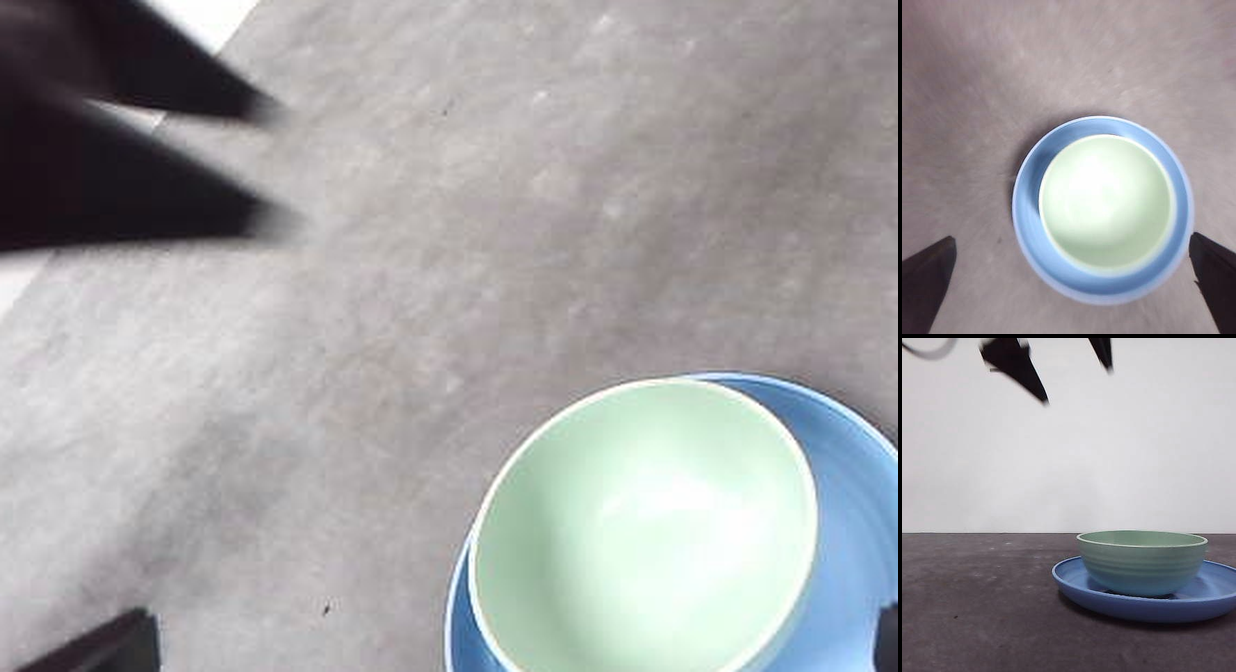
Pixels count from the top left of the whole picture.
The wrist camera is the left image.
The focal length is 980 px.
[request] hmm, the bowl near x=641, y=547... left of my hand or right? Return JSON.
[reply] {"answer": "right"}
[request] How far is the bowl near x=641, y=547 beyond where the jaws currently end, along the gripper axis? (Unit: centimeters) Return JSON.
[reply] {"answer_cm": 26.3}
